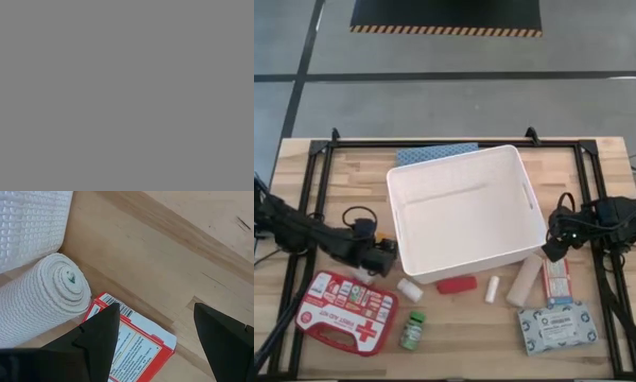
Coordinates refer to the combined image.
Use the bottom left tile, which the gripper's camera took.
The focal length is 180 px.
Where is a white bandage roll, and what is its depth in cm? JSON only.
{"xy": [30, 302], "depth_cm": 12.3}
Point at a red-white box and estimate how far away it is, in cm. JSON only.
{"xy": [131, 349], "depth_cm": 14.7}
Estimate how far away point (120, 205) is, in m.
0.14
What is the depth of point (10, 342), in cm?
14.9
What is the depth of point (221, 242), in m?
0.13
